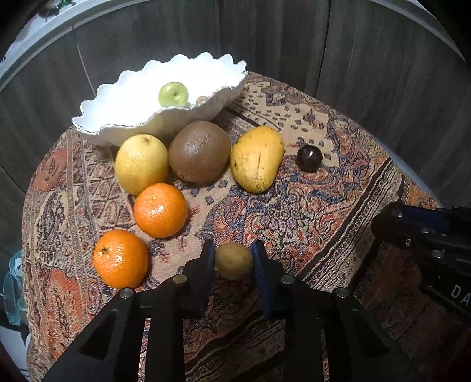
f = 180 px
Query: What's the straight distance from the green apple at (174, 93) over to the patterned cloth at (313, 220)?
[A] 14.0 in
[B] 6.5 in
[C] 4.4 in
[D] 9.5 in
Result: [D] 9.5 in
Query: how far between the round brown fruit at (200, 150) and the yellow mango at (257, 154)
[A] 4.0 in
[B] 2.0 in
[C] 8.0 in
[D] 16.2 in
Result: [B] 2.0 in
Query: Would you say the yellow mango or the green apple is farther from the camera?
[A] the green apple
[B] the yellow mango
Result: [A] the green apple
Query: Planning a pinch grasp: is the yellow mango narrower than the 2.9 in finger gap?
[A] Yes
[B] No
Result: [A] Yes
